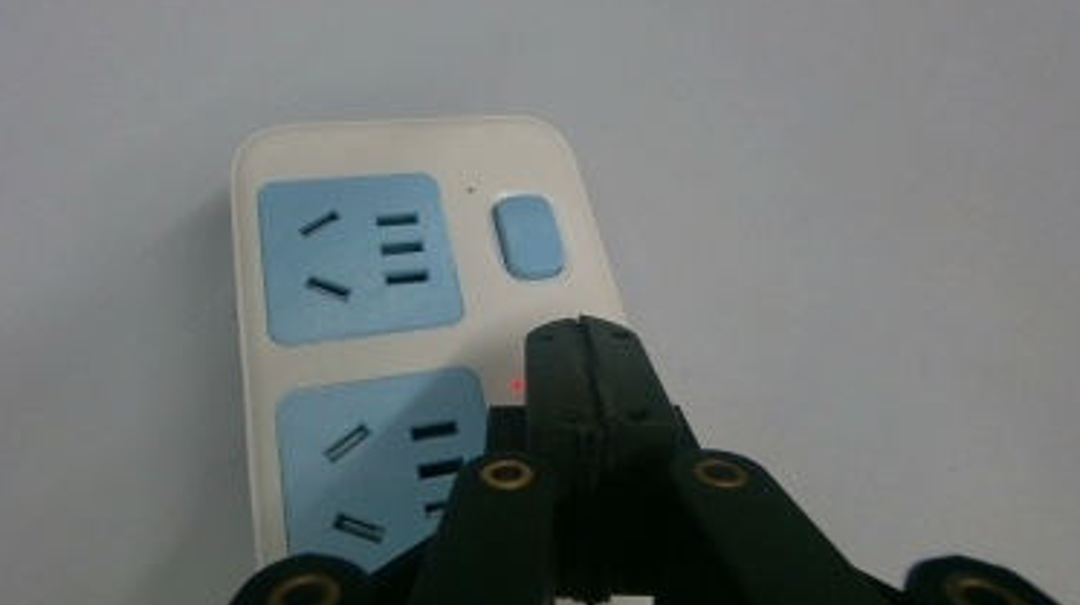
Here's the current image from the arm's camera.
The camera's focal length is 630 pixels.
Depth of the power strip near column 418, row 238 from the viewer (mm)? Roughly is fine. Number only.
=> 119
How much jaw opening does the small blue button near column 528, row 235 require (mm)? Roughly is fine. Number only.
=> 12
